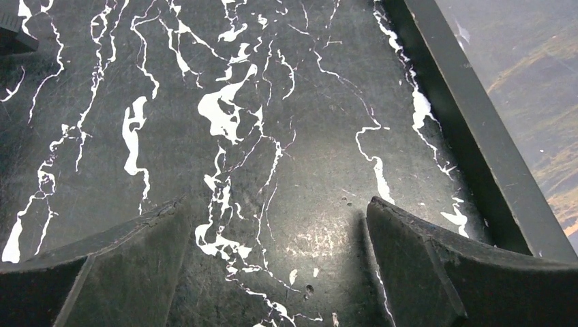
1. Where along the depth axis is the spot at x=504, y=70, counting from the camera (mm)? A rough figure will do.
194 millimeters
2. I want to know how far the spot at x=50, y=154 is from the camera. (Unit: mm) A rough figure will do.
170 millimeters
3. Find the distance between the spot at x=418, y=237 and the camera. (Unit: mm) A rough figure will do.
94 millimeters
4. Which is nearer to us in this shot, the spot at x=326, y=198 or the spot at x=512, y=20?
the spot at x=326, y=198
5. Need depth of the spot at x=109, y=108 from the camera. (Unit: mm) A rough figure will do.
181 millimeters
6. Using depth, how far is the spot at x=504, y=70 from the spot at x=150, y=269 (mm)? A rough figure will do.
237 millimeters
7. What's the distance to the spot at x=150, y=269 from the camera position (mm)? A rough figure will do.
103 millimeters
